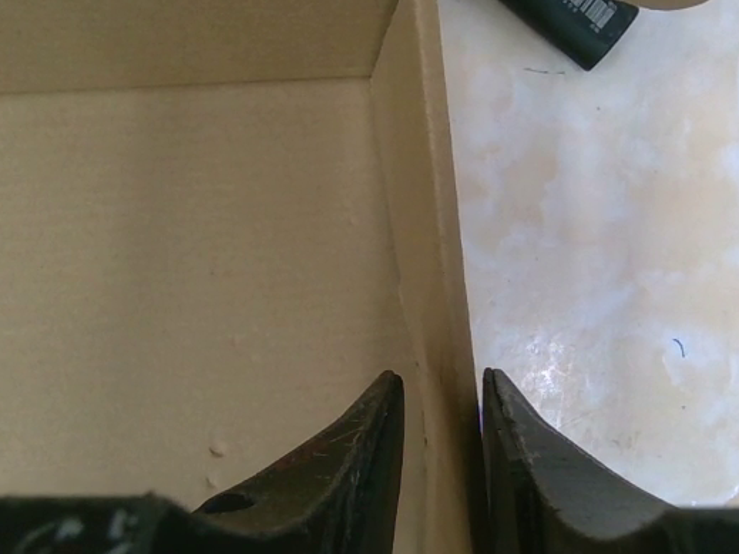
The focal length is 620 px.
Operator: Depth-wise, how much farther is the spot at pixel (32, 353) than the spot at pixel (591, 497)?
A: 113 mm
B: 56 mm
Robot: A
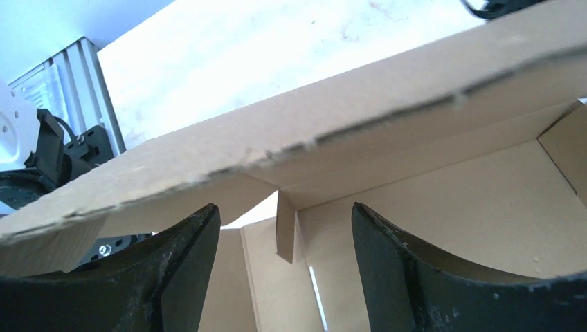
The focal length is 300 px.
Operator: Depth-wise, how much farther is the spot at pixel (295, 54) than the spot at pixel (554, 208)?
A: 216 mm
B: 79 mm
C: 48 mm
D: 130 mm
Robot: D
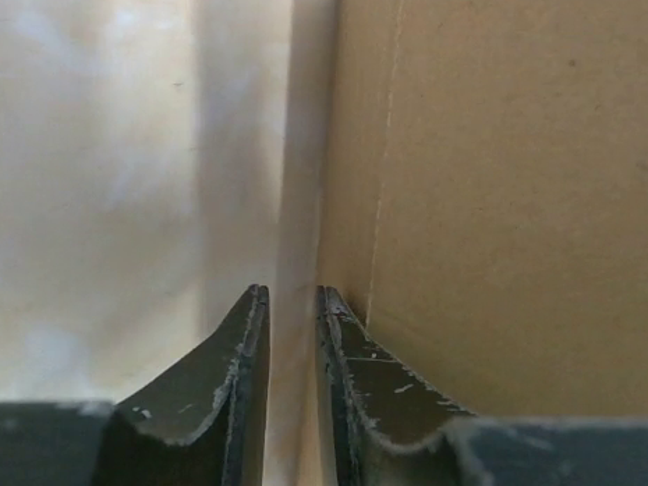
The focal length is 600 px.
Operator: Depth-wise, how much farther is the spot at pixel (42, 298) than the spot at pixel (84, 463)?
A: 93 mm
B: 204 mm
C: 447 mm
Robot: A
